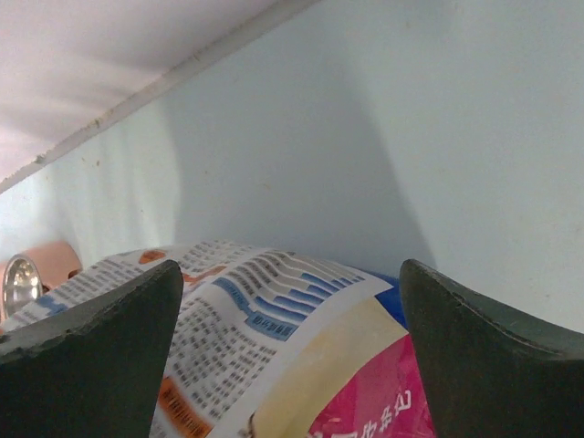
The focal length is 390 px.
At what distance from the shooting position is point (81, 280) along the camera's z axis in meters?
0.290

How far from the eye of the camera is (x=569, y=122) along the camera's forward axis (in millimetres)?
240

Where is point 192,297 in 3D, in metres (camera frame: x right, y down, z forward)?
(-0.060, 0.047, 0.235)

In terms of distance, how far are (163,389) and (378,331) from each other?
0.377ft

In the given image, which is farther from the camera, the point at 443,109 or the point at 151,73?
the point at 151,73

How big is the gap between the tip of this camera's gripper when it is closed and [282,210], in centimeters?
21.4

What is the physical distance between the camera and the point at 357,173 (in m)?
0.320

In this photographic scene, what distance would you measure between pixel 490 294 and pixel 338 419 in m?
0.147

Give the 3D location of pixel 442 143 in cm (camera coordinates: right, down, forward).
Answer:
(10.8, -5.4, 28.3)

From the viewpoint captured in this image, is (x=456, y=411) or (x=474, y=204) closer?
(x=456, y=411)

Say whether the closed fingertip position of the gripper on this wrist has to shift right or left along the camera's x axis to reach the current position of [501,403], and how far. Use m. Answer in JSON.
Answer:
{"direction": "right", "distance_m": 0.043}

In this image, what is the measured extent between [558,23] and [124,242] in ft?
1.586

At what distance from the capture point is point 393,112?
0.990 feet

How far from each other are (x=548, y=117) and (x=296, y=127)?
7.53 inches

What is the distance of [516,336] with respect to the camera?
76 millimetres

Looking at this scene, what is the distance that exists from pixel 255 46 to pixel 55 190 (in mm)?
418

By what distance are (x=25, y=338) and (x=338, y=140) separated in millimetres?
282

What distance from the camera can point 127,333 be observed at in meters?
0.101

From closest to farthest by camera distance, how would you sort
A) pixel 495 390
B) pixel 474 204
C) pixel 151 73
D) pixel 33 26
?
pixel 495 390
pixel 474 204
pixel 33 26
pixel 151 73

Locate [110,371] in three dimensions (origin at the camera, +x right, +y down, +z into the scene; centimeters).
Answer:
(-4.3, 3.6, 9.2)

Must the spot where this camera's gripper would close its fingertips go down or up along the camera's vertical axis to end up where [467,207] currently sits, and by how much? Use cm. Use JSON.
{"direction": "up", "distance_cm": 2.6}

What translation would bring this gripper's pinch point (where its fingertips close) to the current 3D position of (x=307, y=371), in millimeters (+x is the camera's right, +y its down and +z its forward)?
(9, 54, 35)

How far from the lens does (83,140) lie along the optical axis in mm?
561

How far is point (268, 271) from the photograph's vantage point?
26.2 centimetres

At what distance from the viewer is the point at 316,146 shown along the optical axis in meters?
0.341

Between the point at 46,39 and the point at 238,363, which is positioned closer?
the point at 238,363

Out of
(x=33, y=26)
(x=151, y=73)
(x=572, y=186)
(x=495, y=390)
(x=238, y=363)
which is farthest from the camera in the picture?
(x=151, y=73)
